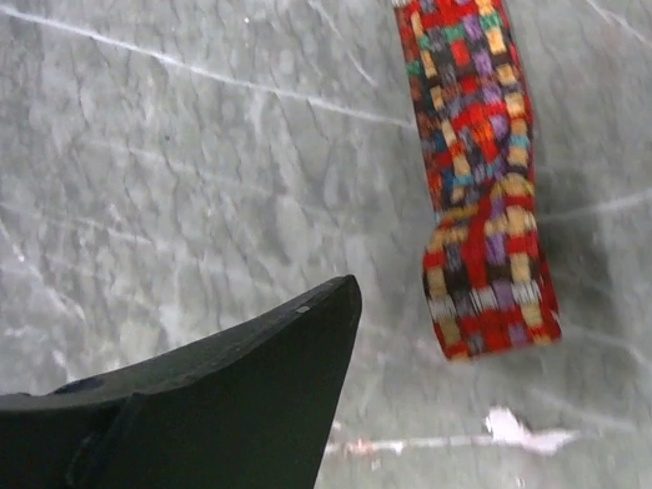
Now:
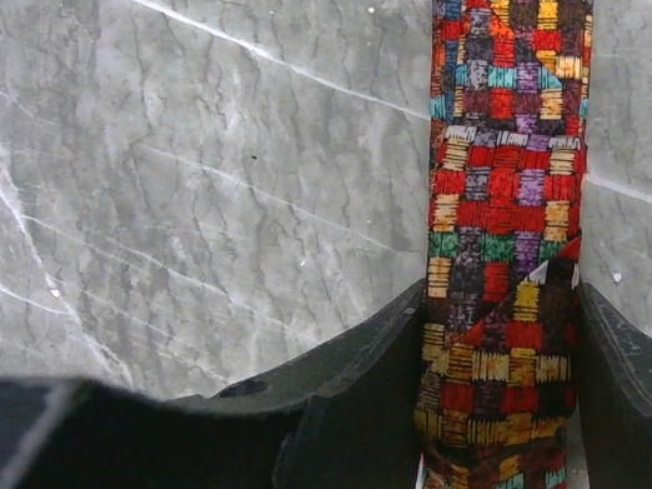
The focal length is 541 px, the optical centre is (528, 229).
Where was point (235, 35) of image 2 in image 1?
[147, 48]
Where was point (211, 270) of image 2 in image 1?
[140, 226]
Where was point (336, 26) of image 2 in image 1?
[221, 35]
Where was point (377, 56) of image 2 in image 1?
[254, 54]
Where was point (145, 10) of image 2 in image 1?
[77, 36]
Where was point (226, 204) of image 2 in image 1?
[149, 175]
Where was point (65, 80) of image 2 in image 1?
[19, 95]
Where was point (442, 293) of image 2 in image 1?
moved
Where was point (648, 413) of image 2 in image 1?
on the gripper
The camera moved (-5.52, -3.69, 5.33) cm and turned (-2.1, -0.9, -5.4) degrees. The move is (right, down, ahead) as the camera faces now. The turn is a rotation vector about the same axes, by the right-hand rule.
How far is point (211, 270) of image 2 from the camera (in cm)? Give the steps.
Same point in image 1: (140, 226)
Lens distortion: small
Corrected for the turn = (140, 226) rotated by (2.1, 0.9, 5.4) degrees = (155, 171)
Parallax in y = 171 - 270 = -99 px
Pixels from centre = 171 - 229 = -58 px
Depth = (focal length * move down - pixels from centre * move ahead) / parallax = (541 * (-3.69) - (-58) * 5.33) / (-99) = (-1996.29 - (-309.14)) / (-99) = -1687.15 / (-99) = 17.0 cm
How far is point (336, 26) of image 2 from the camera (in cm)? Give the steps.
Same point in image 1: (221, 35)
Lens distortion: small
Corrected for the turn = (221, 35) rotated by (2.1, 0.9, 5.4) degrees = (248, -14)
Parallax in x = 248 - 336 = -88 px
Pixels from centre = 248 - 528 = -280 px
Depth = (focal length * move right - pixels from centre * move ahead) / parallax = (541 * (-5.52) - (-280) * 5.33) / (-88) = (-2986.32 - (-1492.4)) / (-88) = -1493.92 / (-88) = 17.0 cm
